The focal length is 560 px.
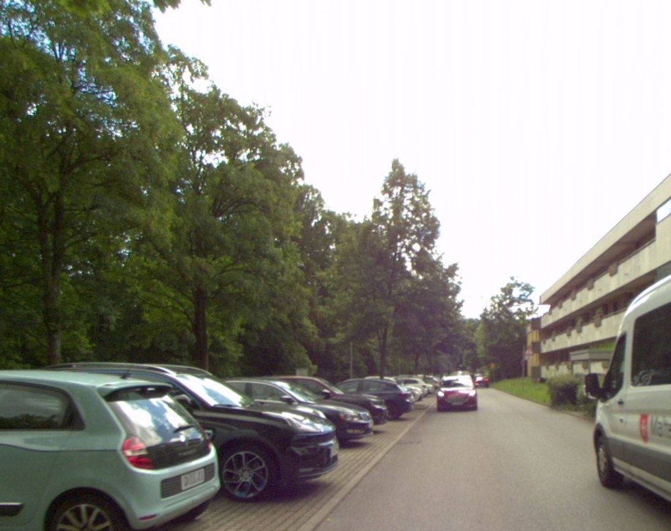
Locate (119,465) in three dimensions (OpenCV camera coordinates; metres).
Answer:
(-1.67, 1.60, 4.68)

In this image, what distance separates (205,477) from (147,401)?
2.93 ft

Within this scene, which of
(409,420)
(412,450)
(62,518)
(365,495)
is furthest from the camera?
(409,420)

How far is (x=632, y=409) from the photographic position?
5.76 metres

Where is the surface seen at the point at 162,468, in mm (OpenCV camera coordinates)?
(-1443, 1744, 4973)

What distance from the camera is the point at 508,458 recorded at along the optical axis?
34.4 ft

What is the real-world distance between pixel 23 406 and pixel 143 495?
120 cm

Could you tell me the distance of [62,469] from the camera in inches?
183

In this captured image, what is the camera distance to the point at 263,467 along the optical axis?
22.0 feet

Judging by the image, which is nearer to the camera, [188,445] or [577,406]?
[188,445]

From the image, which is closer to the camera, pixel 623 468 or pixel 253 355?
pixel 623 468

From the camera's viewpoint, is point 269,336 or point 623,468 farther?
point 269,336

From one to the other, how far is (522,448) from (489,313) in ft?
221

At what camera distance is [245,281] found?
23663 mm

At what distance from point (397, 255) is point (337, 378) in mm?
31812

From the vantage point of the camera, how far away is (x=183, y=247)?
22599 mm

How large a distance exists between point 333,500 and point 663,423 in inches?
178

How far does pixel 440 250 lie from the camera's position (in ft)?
91.2

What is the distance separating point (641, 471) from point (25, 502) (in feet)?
17.6

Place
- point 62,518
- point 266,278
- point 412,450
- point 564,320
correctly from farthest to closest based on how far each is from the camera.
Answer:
1. point 564,320
2. point 266,278
3. point 412,450
4. point 62,518

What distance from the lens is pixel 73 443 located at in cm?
478

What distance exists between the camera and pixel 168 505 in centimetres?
485

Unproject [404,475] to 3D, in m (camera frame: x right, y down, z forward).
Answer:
(1.18, 3.52, 9.10)
